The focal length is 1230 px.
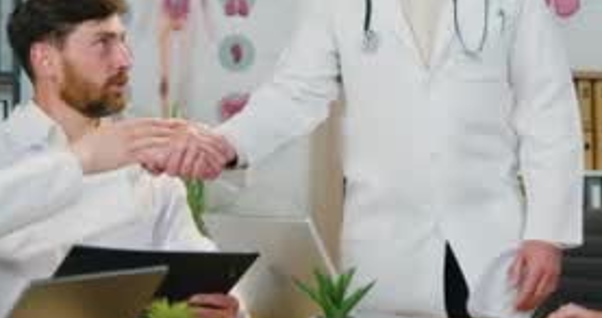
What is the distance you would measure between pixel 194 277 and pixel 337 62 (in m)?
0.85

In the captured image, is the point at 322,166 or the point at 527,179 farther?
the point at 322,166

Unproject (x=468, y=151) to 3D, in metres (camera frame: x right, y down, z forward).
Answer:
(0.32, -0.01, 2.37)

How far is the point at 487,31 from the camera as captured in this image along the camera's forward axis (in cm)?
239

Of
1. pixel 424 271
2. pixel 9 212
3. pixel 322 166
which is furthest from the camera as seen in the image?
pixel 322 166

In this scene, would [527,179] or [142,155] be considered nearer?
[142,155]

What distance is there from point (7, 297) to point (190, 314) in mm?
1192

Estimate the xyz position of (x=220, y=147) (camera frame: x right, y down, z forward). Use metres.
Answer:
(-0.15, -0.02, 2.43)

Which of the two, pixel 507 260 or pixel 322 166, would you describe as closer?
pixel 507 260

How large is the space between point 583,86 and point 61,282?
387cm

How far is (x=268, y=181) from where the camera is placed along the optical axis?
4.82 m

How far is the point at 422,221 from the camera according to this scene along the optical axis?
2366mm

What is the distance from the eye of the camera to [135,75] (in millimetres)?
4769

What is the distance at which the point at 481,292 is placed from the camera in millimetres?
2330

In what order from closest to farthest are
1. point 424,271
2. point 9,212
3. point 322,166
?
point 9,212, point 424,271, point 322,166

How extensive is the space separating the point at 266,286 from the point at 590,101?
306cm

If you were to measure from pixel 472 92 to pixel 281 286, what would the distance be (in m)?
0.60

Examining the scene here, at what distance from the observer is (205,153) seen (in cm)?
236

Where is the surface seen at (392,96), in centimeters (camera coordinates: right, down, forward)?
(18, -12, 242)

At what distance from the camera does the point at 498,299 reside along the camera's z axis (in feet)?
7.64

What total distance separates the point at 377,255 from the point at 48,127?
0.76 metres

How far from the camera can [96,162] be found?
1.80 meters

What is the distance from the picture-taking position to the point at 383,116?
2.42 metres
